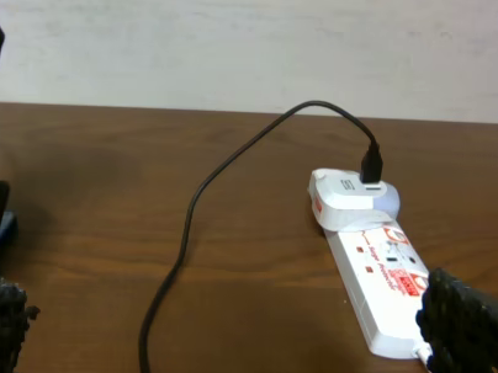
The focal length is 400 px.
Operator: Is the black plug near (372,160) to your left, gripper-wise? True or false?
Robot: false
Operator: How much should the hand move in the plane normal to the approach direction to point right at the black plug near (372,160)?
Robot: right: 0.133 m; down: 0.058 m
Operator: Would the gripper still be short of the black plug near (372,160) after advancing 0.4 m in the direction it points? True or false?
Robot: false
